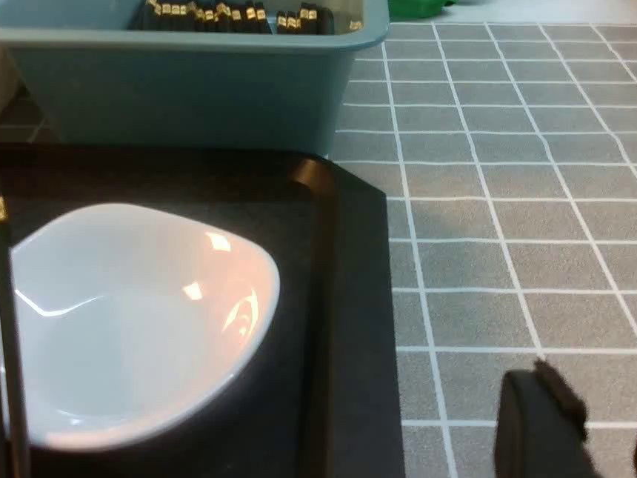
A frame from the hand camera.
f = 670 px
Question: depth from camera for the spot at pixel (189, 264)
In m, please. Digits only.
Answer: 0.326

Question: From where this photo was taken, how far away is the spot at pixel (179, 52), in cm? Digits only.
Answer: 36.0

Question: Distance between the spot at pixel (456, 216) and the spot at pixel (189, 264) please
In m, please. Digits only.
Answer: 0.160

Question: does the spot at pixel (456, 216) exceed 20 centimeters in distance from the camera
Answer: yes

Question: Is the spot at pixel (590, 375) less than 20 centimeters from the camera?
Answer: no

